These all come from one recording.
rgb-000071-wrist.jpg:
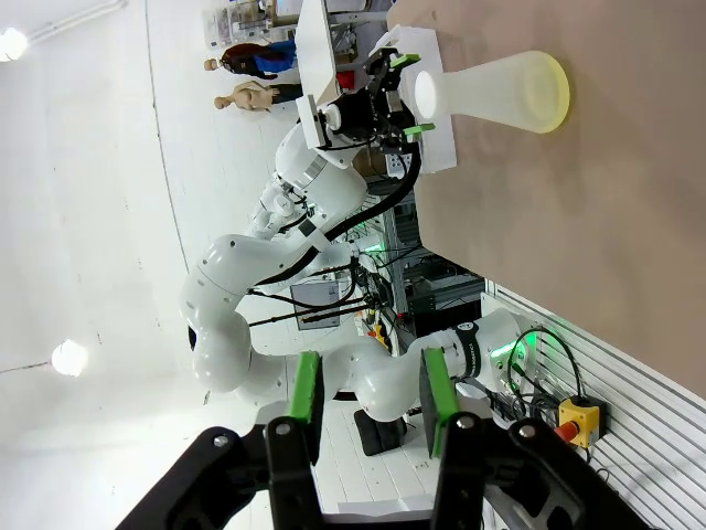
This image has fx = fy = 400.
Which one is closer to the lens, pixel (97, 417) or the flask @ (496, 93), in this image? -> The flask @ (496, 93)
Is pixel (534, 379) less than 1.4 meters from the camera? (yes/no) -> Yes
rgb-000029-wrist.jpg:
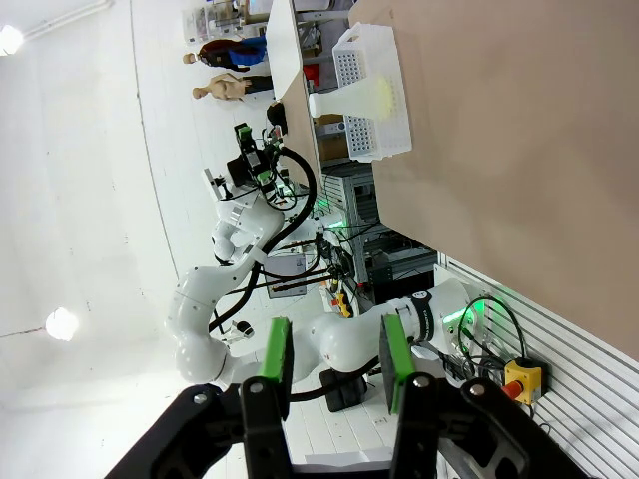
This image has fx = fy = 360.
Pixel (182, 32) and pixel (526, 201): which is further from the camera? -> Pixel (182, 32)
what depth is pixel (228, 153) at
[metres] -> 4.36 meters
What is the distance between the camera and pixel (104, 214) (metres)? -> 4.00 meters
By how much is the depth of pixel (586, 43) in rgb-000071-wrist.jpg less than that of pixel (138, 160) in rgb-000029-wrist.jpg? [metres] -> 3.67 meters
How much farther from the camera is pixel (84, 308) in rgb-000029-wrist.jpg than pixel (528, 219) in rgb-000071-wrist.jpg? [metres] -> 3.64 meters
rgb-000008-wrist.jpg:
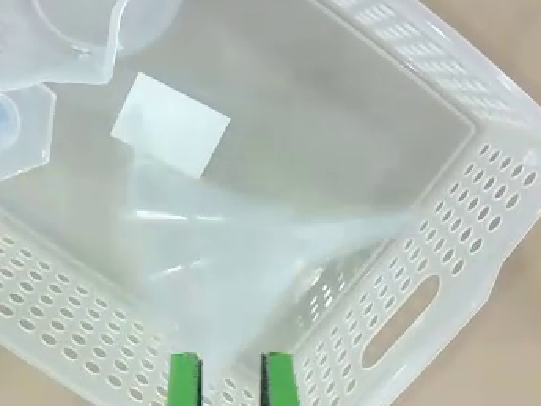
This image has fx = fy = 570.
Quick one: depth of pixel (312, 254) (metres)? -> 0.29 meters
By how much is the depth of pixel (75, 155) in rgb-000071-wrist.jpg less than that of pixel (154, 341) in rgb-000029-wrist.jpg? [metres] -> 0.75 meters
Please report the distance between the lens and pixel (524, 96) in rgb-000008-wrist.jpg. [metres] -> 0.20 meters
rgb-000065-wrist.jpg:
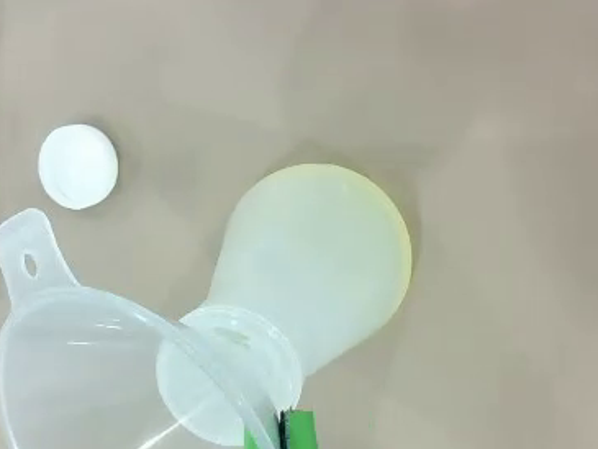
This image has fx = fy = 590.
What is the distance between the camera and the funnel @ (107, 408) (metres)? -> 0.16 meters
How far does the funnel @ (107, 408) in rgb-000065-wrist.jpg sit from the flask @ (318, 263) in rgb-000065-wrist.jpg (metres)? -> 0.17 meters
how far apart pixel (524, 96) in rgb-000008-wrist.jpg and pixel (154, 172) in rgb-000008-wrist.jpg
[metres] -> 0.18 meters
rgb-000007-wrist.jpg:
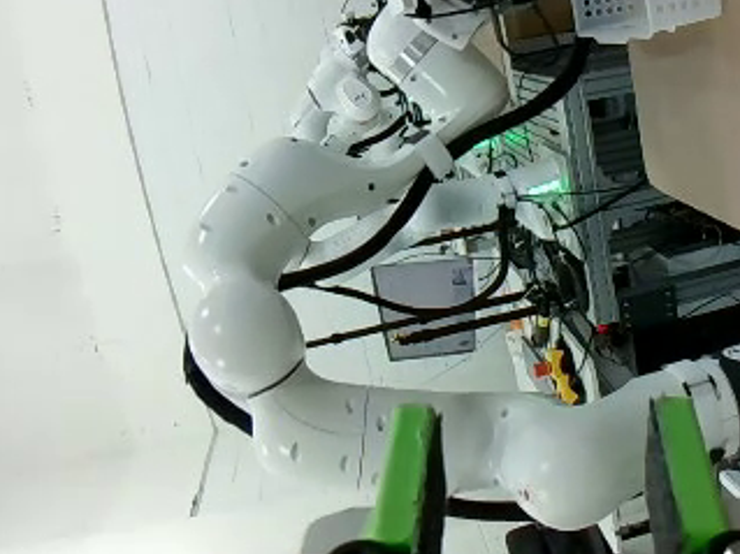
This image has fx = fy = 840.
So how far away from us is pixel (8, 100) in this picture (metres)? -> 4.30 meters
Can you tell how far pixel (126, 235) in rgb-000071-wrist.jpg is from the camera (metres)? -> 4.05 meters
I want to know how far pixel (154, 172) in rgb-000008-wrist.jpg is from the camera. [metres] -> 0.28 meters
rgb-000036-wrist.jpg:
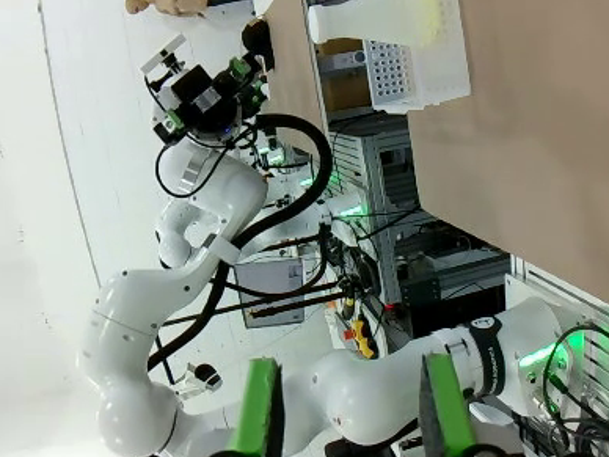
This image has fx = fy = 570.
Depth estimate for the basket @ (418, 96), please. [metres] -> 0.71 meters
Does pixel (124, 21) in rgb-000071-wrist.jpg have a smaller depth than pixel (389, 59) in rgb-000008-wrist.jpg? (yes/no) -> No
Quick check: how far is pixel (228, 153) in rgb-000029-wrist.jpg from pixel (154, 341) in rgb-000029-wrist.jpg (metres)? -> 2.67 meters
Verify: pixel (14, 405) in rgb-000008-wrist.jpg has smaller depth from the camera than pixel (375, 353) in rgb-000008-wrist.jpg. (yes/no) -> No
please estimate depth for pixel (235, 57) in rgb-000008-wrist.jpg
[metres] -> 0.26 meters
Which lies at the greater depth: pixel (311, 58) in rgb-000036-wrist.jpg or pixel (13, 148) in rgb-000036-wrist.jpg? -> Pixel (13, 148) in rgb-000036-wrist.jpg
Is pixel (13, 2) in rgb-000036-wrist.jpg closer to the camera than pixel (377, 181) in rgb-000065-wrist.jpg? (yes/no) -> No
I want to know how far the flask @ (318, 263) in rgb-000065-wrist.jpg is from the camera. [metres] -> 0.31 meters
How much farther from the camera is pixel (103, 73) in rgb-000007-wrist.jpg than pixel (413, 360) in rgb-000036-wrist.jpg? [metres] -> 3.55 meters
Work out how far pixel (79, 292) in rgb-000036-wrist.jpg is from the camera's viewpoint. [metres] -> 4.51 meters
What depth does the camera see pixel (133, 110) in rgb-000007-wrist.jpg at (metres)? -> 4.42 meters
